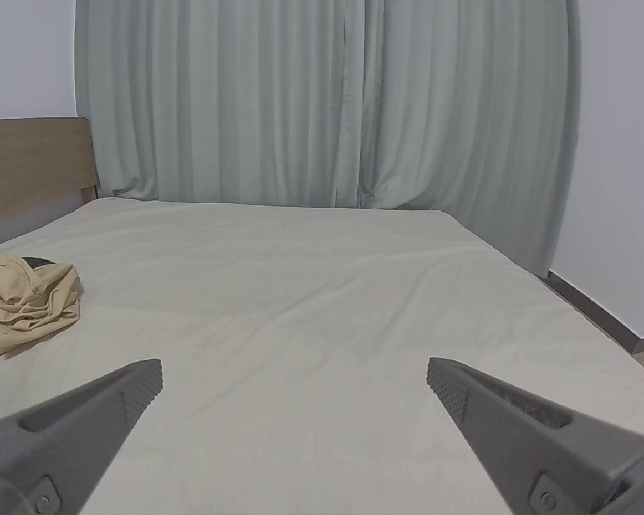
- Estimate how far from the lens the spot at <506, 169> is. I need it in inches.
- Depth: 54.8 in.
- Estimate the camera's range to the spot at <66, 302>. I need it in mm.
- About 481 mm.
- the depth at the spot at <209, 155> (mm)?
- It's about 1345 mm away.
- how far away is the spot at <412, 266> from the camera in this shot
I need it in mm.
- The depth is 863 mm.
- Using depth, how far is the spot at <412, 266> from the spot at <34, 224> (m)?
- My estimate is 1.585 m.
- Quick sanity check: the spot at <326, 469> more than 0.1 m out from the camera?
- Yes
